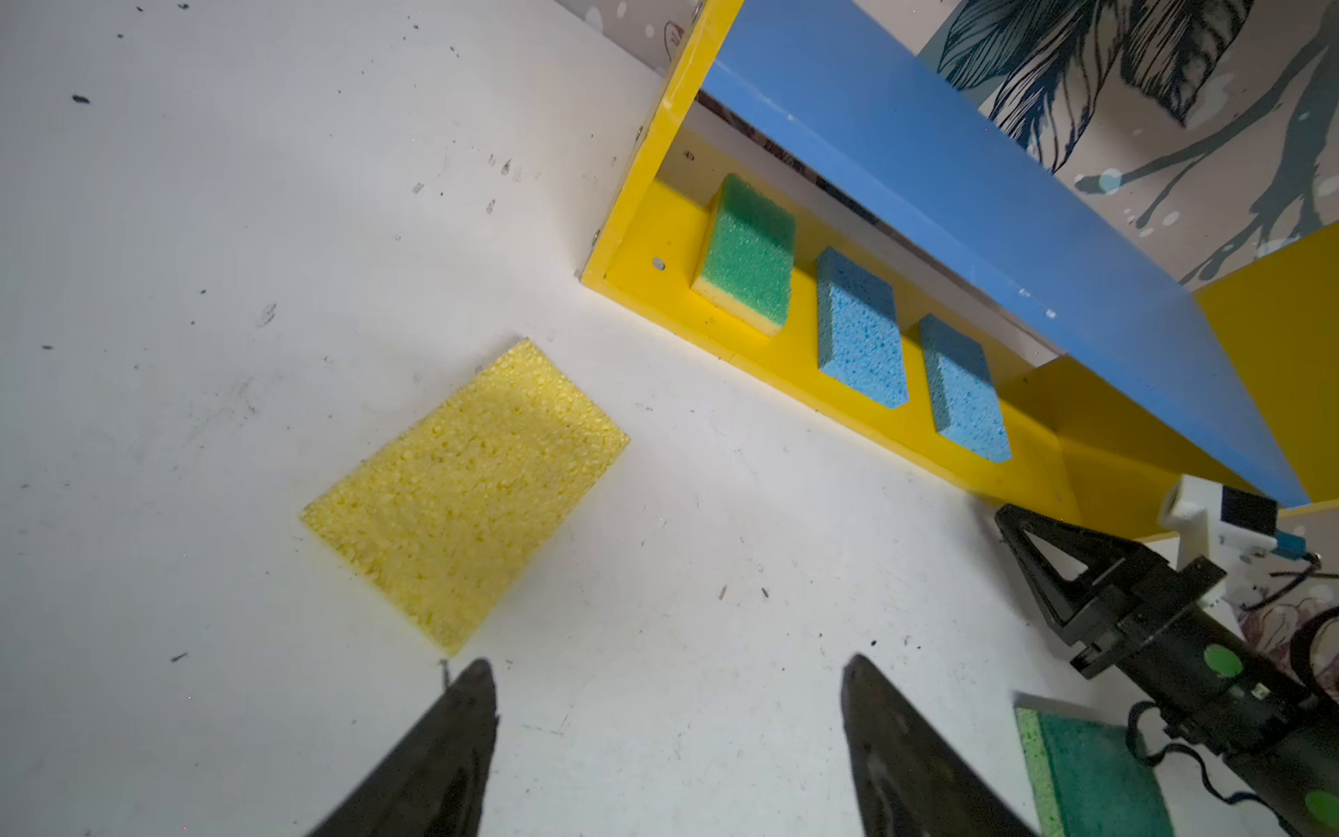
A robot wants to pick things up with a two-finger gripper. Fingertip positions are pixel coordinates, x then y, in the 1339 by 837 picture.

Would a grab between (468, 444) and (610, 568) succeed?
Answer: No

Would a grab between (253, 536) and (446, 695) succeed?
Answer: No

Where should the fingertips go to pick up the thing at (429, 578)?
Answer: [[416, 411], [561, 550]]

